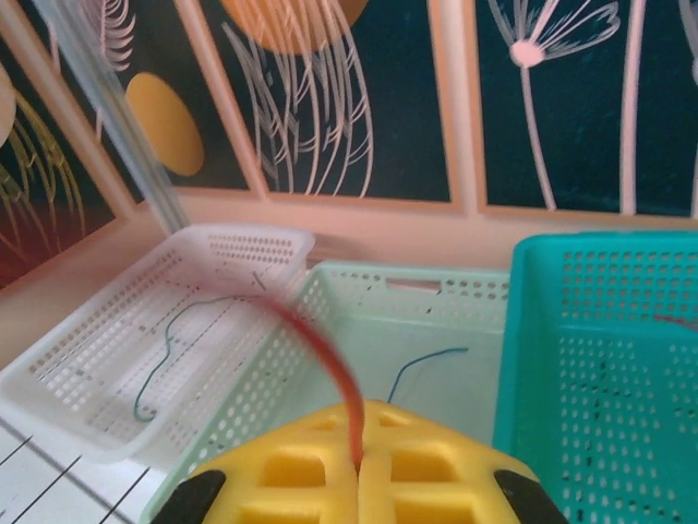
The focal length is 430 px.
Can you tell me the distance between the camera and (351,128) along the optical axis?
0.542m

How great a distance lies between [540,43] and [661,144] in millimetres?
142

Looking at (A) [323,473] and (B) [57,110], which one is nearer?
(A) [323,473]

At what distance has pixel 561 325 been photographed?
0.471m

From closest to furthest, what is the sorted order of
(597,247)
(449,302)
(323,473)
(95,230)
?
1. (323,473)
2. (597,247)
3. (449,302)
4. (95,230)

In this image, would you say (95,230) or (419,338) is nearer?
(419,338)

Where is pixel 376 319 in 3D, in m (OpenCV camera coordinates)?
(0.036, 0.068, 0.557)

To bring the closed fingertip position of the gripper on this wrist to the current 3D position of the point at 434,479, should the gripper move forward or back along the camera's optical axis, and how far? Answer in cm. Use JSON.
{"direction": "back", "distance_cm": 2.1}

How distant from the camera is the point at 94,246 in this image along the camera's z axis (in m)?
0.758

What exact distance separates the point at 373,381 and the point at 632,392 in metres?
0.251

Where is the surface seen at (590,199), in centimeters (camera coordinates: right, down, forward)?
(25.1, -7.0, 44.4)

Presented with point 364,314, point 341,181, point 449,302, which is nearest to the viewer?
point 449,302

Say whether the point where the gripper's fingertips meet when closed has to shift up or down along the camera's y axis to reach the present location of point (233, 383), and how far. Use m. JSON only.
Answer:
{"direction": "down", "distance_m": 0.078}

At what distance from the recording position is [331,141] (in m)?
0.571

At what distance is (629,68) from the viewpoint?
36.2cm

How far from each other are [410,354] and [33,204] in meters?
0.628

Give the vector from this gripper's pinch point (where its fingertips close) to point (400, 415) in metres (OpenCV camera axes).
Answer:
(0.008, -0.006, -0.011)

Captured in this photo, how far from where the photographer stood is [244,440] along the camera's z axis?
427mm

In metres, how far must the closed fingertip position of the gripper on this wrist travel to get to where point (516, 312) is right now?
0.316

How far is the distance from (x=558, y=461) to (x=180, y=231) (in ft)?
1.889

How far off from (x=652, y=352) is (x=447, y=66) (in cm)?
35.3

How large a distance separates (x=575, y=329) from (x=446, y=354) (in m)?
0.141

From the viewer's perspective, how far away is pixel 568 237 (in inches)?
17.15

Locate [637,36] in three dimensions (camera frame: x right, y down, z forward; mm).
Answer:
(235, -187, 347)

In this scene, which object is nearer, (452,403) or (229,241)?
(452,403)

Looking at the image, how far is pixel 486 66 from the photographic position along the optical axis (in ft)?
1.369

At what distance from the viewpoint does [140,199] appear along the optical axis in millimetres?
821
